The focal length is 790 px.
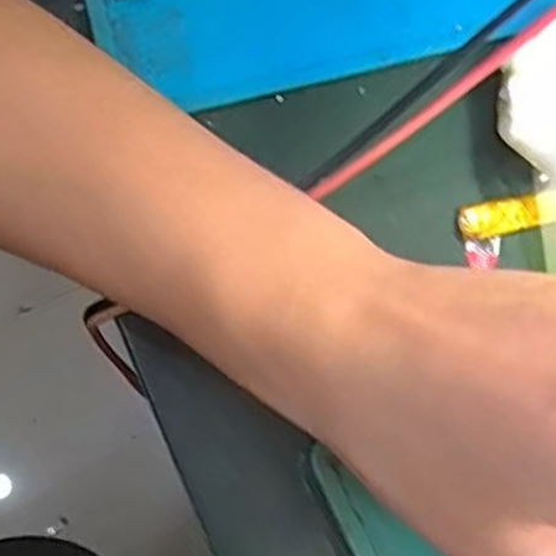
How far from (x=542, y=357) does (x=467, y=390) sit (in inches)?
0.70

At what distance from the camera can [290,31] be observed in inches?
10.95

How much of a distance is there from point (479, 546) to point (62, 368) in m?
0.929

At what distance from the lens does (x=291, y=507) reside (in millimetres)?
237

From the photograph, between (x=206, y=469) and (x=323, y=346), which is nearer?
(x=323, y=346)

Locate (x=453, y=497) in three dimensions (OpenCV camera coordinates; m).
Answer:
(0.039, 0.048, 0.176)

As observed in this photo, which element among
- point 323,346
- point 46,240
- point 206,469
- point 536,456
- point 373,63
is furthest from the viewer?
point 373,63

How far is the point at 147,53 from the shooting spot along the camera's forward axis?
0.910ft

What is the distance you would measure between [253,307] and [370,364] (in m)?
0.034

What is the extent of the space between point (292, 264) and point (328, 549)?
86 mm

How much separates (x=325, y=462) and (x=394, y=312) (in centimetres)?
6.2

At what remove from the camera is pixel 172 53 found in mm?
280

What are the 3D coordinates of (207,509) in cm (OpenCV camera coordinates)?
(-2.1, 6.9, 24.1)

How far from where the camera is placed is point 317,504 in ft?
0.774

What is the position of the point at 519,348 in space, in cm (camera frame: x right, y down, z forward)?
(5.3, 1.5, 17.4)

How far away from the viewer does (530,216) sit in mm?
255

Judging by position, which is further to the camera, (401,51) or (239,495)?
(401,51)

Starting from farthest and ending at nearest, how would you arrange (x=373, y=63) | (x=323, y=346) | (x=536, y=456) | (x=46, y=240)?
(x=373, y=63), (x=46, y=240), (x=323, y=346), (x=536, y=456)

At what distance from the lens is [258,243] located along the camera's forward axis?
0.206 meters

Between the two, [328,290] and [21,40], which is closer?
[328,290]

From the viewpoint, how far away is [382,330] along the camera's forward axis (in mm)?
193

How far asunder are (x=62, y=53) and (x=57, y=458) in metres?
0.876

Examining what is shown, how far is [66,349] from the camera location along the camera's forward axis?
3.436 feet
